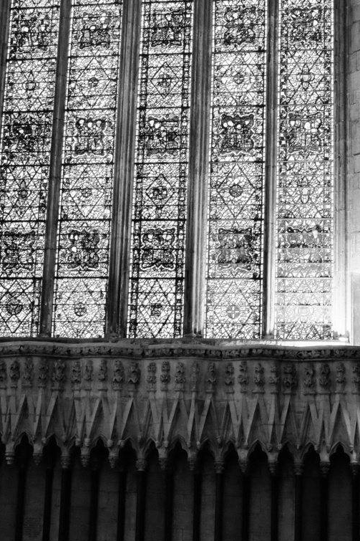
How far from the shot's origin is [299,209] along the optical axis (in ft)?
69.6

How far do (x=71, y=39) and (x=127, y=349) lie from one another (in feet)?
21.2

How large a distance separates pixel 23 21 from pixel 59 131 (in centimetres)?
234

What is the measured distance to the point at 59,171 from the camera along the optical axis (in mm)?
22171

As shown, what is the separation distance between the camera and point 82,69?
74.0 ft

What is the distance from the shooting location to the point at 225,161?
21.6m

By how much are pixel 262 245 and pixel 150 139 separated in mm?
2835

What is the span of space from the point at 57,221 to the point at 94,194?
819 mm

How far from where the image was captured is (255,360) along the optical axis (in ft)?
63.1

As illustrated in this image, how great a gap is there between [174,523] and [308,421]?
267 cm

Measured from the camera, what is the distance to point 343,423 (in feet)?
62.3

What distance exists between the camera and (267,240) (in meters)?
21.1

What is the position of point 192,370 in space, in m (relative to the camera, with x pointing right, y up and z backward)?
(0.19, -1.56, -19.38)

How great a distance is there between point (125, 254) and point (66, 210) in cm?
144

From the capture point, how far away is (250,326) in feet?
68.6

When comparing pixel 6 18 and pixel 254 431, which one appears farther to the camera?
pixel 6 18

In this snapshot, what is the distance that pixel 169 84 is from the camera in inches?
871

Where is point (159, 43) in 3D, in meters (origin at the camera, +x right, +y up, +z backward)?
(-0.38, 4.16, -22.36)

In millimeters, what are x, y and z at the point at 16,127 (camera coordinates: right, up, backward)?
(-3011, 2616, -22456)
